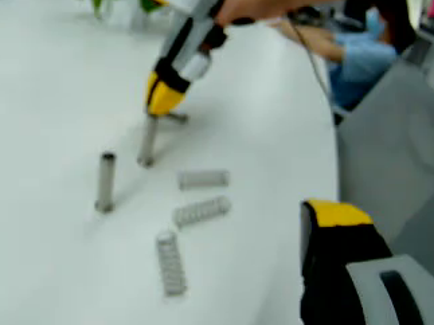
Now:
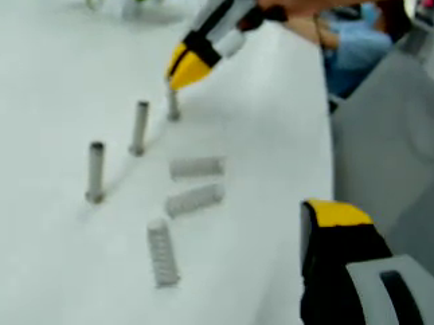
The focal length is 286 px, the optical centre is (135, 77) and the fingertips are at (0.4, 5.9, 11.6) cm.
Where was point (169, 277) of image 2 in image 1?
[176, 287]
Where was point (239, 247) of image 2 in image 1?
[245, 257]
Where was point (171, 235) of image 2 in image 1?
[179, 246]
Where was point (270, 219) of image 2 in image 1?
[272, 228]
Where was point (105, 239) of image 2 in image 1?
[113, 250]
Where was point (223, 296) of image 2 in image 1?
[229, 304]
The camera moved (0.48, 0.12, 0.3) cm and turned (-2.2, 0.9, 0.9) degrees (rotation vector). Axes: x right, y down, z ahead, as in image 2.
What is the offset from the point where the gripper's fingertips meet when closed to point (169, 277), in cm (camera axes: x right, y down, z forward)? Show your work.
Same point in image 1: (176, 287)
Lens distortion: too large to triangulate
Estimated depth ≈ 16.2 cm
Right of the camera ≈ 2.3 cm
Down from the camera ≈ 13.9 cm
Offset = (right, down, depth) - fingertips = (2.3, 13.9, 16.2) - (0.4, 5.9, 11.6) = (1.9, 8.0, 4.6) cm
Between the fingers? no
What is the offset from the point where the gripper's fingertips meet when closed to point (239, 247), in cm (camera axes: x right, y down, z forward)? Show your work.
Same point in image 1: (245, 257)
Lens distortion: too large to triangulate
Estimated depth ≈ 18.7 cm
Right of the camera ≈ 8.3 cm
Down from the camera ≈ 13.5 cm
Offset = (right, down, depth) - fingertips = (8.3, 13.5, 18.7) - (0.4, 5.9, 11.6) = (7.9, 7.6, 7.1) cm
Between the fingers? no
